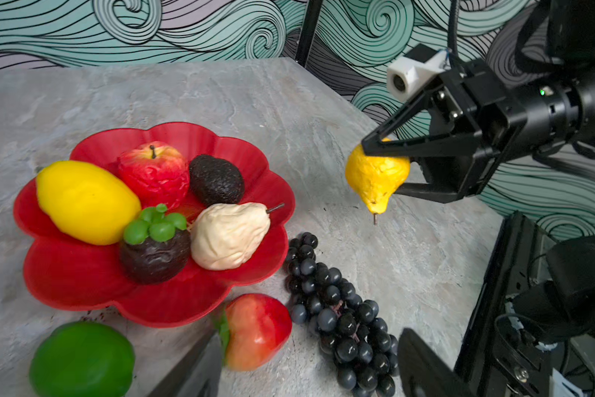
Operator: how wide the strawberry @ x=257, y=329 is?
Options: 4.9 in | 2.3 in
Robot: 2.3 in
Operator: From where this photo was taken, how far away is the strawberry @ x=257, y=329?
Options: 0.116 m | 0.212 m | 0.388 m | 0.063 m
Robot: 0.212 m
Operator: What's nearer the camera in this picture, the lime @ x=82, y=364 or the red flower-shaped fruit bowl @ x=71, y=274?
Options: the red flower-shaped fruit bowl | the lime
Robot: the lime
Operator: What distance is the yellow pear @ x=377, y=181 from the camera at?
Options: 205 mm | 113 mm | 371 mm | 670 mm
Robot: 205 mm
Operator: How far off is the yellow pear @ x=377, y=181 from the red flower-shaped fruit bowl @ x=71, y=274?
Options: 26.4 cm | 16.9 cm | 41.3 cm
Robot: 26.4 cm
